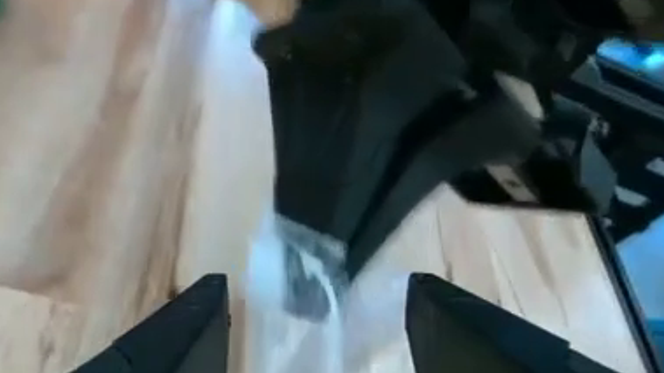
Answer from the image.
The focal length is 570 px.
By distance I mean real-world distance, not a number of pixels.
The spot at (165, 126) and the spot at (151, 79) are 3.5 cm apart.
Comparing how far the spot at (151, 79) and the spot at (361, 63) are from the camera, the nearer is the spot at (361, 63).
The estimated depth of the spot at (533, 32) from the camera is 16.6 cm.
